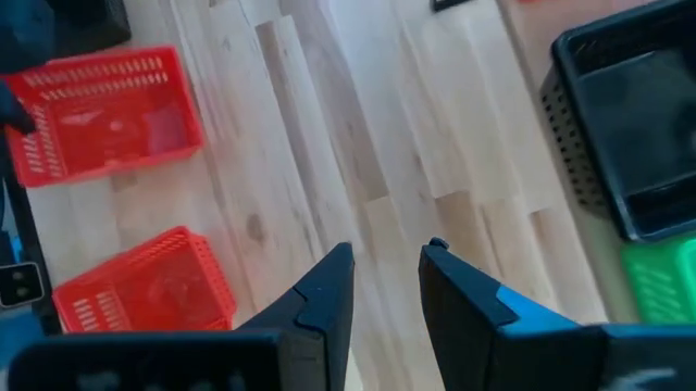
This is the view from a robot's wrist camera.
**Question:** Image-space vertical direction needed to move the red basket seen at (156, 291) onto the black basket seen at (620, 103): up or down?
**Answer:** Up

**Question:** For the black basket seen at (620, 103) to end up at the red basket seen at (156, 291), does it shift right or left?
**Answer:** Left

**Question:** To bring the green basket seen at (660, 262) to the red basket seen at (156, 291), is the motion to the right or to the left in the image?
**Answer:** Left

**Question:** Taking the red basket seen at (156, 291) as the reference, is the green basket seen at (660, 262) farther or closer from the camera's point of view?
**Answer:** Closer

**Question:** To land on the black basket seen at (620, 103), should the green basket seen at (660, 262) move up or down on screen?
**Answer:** Up

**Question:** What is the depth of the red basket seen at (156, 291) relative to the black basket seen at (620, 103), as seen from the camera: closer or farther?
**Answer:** Farther

